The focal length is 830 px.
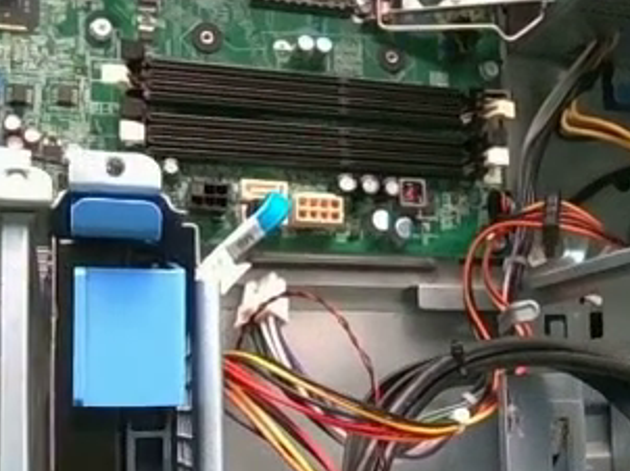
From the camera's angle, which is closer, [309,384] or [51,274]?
[51,274]

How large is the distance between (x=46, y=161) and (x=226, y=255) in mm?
83

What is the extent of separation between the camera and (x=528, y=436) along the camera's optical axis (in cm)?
28.0

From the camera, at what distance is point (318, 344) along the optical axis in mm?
320

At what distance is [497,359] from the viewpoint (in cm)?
27.8

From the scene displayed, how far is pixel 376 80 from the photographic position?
13.10 inches

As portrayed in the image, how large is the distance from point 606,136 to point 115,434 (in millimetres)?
227

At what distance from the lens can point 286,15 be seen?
33.2 cm

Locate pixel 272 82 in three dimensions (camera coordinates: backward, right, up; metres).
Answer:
(-0.317, -0.016, 0.057)

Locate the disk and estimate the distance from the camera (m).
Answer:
(128, 344), 0.151 m

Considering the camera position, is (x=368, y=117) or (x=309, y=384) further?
(x=368, y=117)

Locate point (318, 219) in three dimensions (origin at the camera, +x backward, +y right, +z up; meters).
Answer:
(-0.305, 0.001, 0.005)

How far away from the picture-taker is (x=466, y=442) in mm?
330

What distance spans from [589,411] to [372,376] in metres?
0.082

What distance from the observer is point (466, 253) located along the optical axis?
0.333 meters

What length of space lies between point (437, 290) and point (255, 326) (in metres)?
0.077

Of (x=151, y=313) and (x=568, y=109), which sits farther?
(x=568, y=109)

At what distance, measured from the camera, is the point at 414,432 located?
0.844 ft
